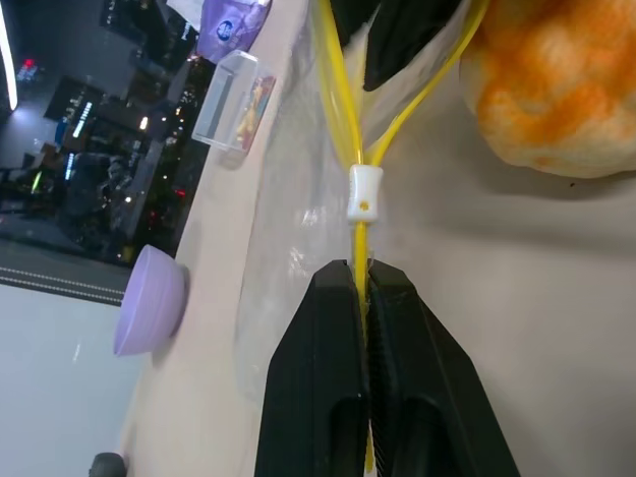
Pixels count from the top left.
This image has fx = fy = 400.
(1) Quick one: depth of the small white slider near (364, 190)?
A. 4.7 cm
B. 8.9 cm
Solution: B. 8.9 cm
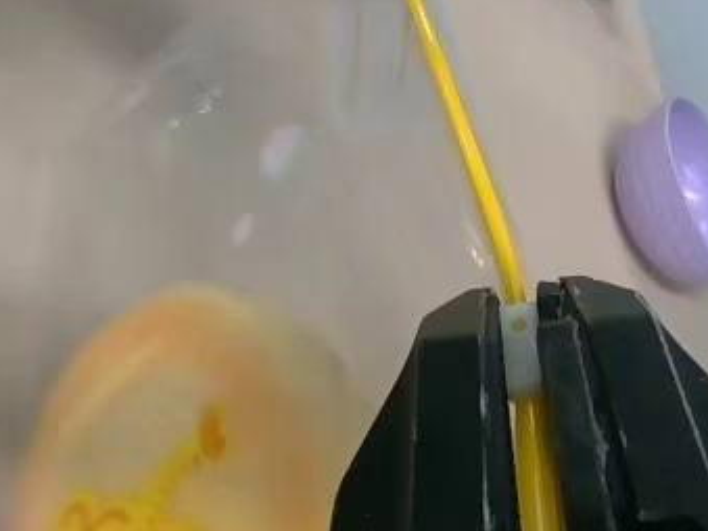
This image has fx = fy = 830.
(2) Quick one: depth of point (26, 463)?
A. 38.1 cm
B. 19.3 cm
Solution: B. 19.3 cm
